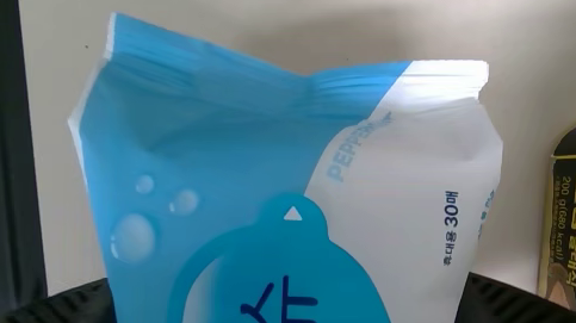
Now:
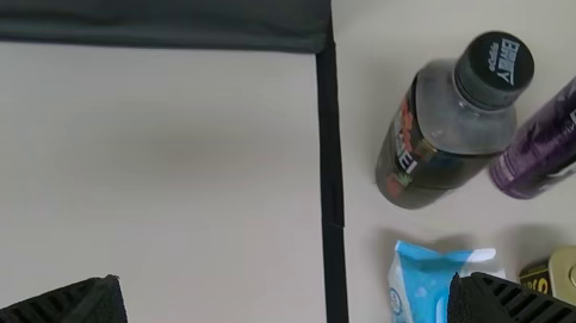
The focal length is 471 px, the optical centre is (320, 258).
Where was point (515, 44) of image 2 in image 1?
out of view
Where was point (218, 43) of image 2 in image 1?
out of view
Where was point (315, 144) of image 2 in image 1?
out of view
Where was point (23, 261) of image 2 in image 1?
out of view
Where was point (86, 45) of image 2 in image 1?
out of view
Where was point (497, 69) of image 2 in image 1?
out of view
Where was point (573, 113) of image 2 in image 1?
out of view
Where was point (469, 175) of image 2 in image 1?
out of view
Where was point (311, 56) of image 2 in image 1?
out of view
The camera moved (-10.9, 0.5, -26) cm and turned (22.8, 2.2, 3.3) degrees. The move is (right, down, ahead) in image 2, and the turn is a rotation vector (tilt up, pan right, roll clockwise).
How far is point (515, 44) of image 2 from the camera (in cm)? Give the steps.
Match in image 1: out of view, so can't triangulate
Depth ≈ 25.8 cm
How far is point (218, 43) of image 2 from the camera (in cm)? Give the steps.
Match in image 1: out of view, so can't triangulate
Depth ≈ 41.3 cm
